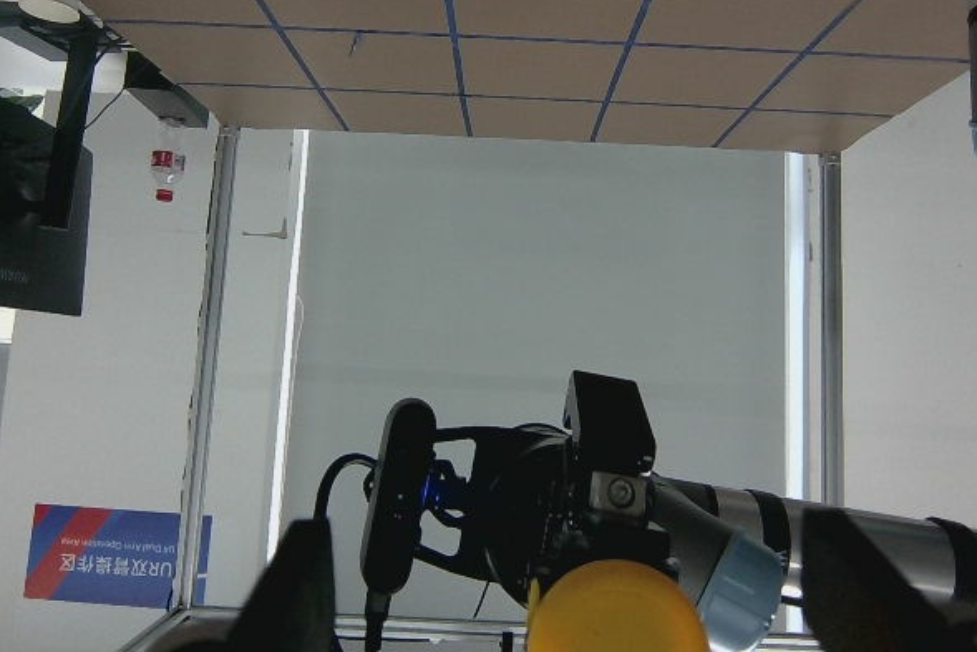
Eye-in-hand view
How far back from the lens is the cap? Around 231mm.
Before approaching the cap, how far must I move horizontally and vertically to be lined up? Just 20mm to the right and 56mm down.
